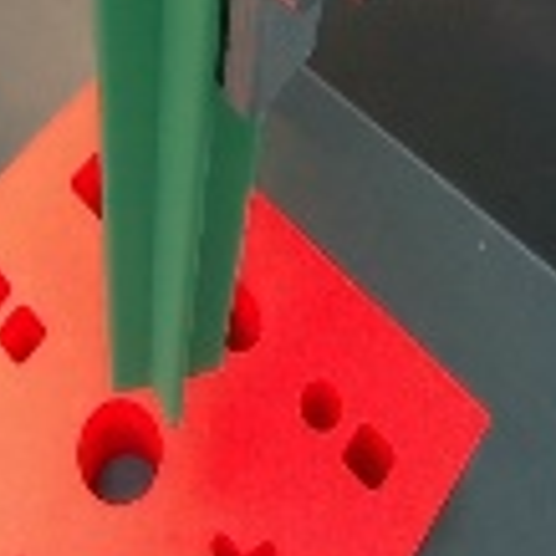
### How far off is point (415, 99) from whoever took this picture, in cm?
45.5

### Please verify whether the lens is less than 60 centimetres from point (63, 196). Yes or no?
Yes.

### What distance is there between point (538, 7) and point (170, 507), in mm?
231

